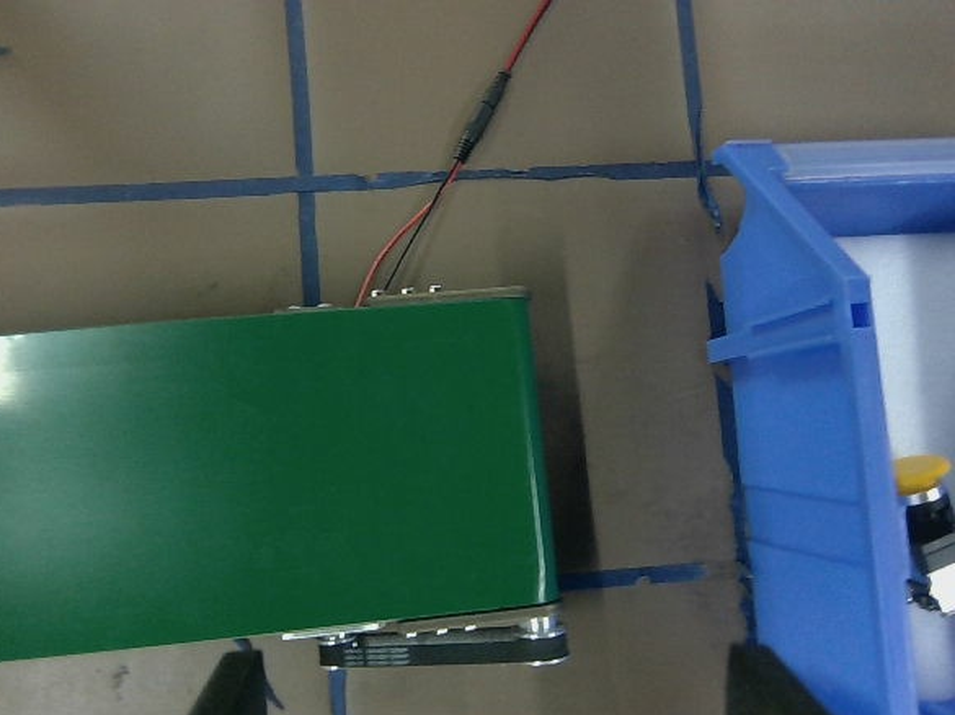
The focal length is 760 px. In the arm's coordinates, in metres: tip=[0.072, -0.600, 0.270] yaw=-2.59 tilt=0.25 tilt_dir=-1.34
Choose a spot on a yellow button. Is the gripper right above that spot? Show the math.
Yellow button: at (919, 472)
Where the gripper would land: (429, 567)
Offset right in the image ~ 0.259 m
Offset up in the image ~ 0.041 m
Image right, in the arm's axes = (cos(yaw), sin(yaw)) = (cos(-2.59), sin(-2.59)) = (-0.852, -0.524)
Image up, in the arm's axes = (-sin(yaw), cos(yaw)) = (0.524, -0.852)
Move = offset right * image right + offset up * image up = 0.259 * (-0.852, -0.524) + 0.041 * (0.524, -0.852) = (-0.199, -0.171) m
Goal = tip + move = (0.072, -0.600) + (-0.199, -0.171) = (-0.127, -0.771) m
Distance to move = sqrt((-0.199)**2 + (-0.171)**2) = 0.262 m
Lined up (within 0.02 m)? 0.262 >= 0.02, so no
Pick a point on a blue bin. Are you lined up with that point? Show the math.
Blue bin: at (797, 346)
Where the gripper would land: (429, 567)
Offset right in the image ~ 0.171 m
Offset up in the image ~ 0.099 m
Image right, in the arm's axes = (cos(yaw), sin(yaw)) = (cos(-2.59), sin(-2.59)) = (-0.852, -0.524)
Image up, in the arm's axes = (-sin(yaw), cos(yaw)) = (0.524, -0.852)
Move = offset right * image right + offset up * image up = 0.171 * (-0.852, -0.524) + 0.099 * (0.524, -0.852) = (-0.094, -0.174) m
Goal = tip + move = (0.072, -0.600) + (-0.094, -0.174) = (-0.022, -0.774) m
Distance to move = sqrt((-0.094)**2 + (-0.174)**2) = 0.198 m
Lined up (within 0.02 m)? 0.198 >= 0.02, so no
